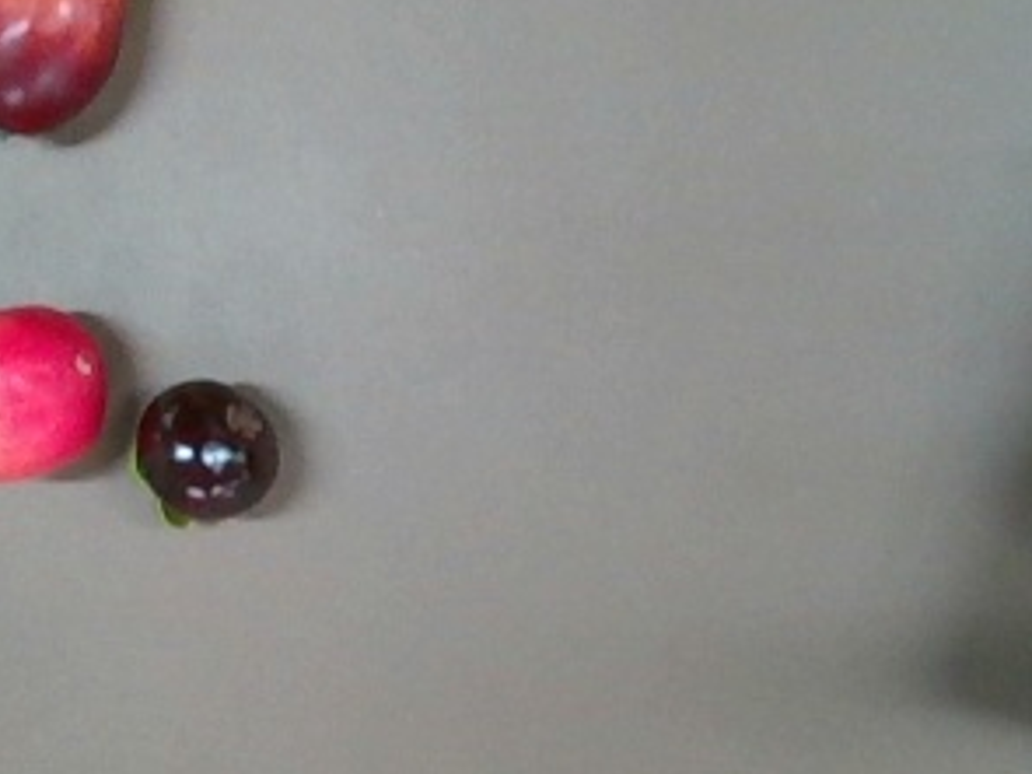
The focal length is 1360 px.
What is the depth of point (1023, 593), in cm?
58.2
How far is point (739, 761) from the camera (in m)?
0.604
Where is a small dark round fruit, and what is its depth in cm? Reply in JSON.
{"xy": [208, 450], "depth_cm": 56.1}
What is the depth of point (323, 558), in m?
0.614
